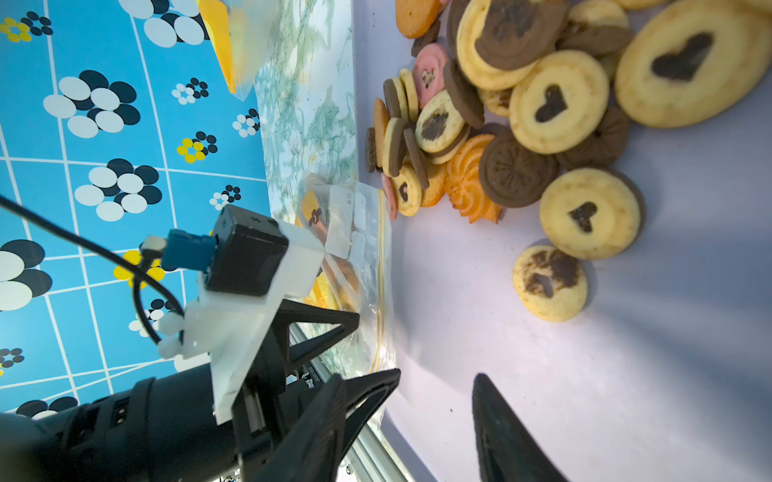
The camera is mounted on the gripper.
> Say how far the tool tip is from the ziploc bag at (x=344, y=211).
7.4 inches
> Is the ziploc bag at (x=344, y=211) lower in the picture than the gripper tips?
no
